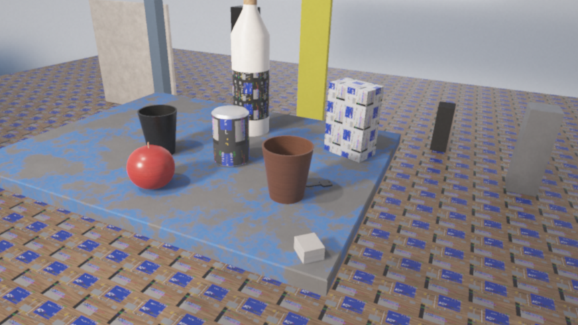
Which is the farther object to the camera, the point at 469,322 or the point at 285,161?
the point at 469,322

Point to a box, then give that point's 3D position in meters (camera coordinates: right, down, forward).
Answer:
(353, 118), at (0.132, -0.090, 0.830)

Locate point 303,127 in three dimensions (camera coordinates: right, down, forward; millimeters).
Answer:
(37, -90, 1033)

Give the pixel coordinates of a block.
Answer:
(309, 248)

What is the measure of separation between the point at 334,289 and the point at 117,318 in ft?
2.804

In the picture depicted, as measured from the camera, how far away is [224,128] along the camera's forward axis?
776mm

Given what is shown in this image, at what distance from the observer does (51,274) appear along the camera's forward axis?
66.93 inches

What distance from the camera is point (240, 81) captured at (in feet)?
3.003

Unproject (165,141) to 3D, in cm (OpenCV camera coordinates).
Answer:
(-25.6, -4.5, 83.1)

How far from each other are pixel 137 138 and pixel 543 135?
224.4 cm

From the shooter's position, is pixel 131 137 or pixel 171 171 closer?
pixel 171 171

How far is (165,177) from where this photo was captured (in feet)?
2.303

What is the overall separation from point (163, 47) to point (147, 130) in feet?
6.160

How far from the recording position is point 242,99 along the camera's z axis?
93.2cm

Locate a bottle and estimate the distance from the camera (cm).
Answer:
[251,66], 89.6 cm

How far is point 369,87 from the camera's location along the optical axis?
814 mm

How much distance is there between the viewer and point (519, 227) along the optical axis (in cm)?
213.0

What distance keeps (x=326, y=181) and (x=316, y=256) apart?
0.233 m

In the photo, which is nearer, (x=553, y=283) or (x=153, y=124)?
(x=153, y=124)

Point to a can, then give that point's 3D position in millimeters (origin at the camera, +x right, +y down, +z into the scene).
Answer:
(230,135), at (-113, -52, 782)

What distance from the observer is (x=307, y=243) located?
1.848 feet
